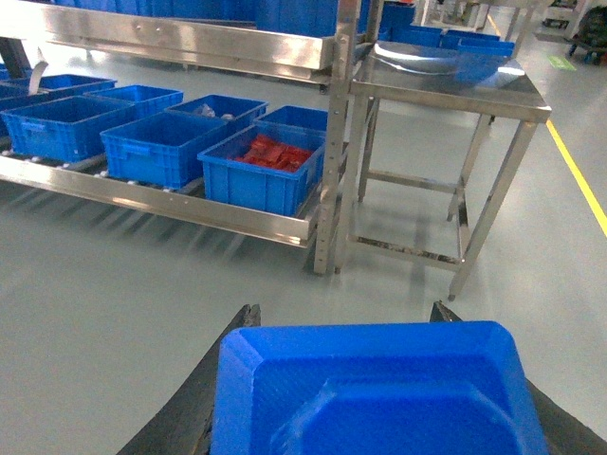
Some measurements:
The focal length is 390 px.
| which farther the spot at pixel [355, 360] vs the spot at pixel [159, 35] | The spot at pixel [159, 35] |
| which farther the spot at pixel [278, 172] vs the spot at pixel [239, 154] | The spot at pixel [239, 154] |
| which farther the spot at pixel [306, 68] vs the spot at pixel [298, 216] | The spot at pixel [298, 216] |
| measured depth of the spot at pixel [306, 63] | 93 centimetres |
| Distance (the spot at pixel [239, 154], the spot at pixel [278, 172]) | 39 centimetres |
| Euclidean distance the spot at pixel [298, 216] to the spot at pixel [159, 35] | 65 centimetres |
